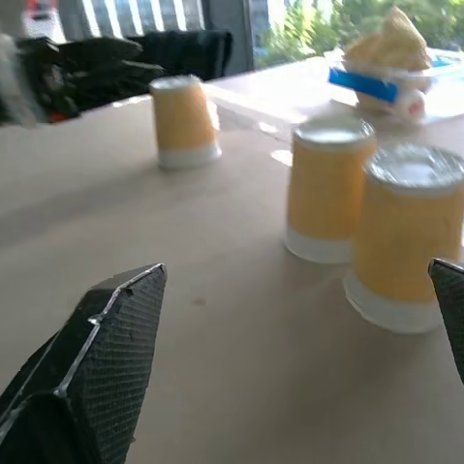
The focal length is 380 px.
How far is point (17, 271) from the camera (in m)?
0.283
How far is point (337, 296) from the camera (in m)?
0.227
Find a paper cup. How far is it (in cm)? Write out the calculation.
Pixel: (187, 143)
Endpoints: (180, 77), (190, 166)
Size in pixels = √((190 - 180)² + (166 - 77)²) = 90 px
Physical size ≈ 9.3 cm
Distance = focal length × physical size / size in pixels = 380 × 9.3 / 90 = 39.3 cm
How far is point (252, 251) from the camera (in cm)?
27.7
